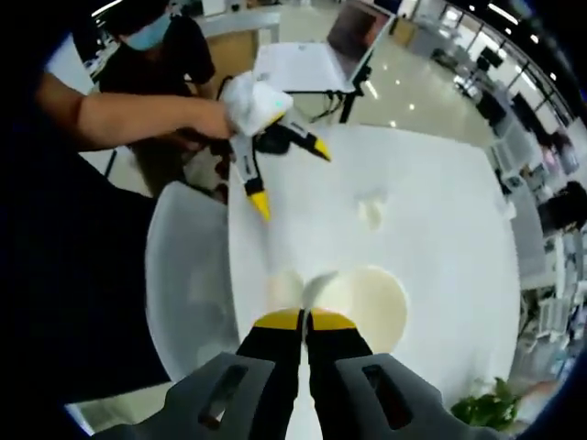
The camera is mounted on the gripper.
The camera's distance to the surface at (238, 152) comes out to 10 inches.
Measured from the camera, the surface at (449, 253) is 18 inches away.
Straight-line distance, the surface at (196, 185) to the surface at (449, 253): 56 inches.
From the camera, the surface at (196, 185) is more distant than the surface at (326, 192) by 27 inches.
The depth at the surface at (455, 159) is 23 inches.
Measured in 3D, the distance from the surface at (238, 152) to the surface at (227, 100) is 3 inches.
